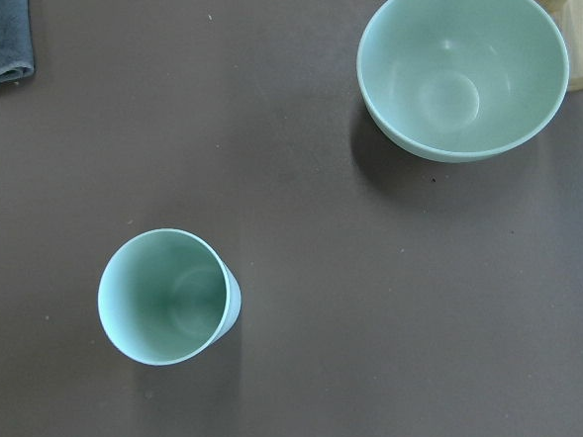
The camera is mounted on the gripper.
The distance between the lens and pixel <262, 411> is 318 millimetres.
As far as I can tell, pixel <32, 329> is 348 millimetres from the camera.
Relative to the camera, pixel <342, 175> sits at a depth of 350 millimetres.
Along the camera's viewing axis, pixel <174, 352> is 280 millimetres out.
